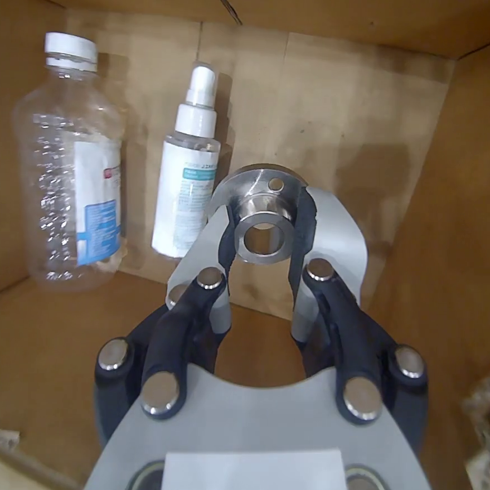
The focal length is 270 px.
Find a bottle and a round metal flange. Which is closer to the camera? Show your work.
Bottle: at (68, 129), depth ~ 18.1 cm
Round metal flange: at (261, 196), depth ~ 12.3 cm
Compare the depths: 12.3 < 18.1
Closer: round metal flange
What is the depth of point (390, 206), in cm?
19.0
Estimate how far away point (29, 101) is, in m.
0.18
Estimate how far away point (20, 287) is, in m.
0.21
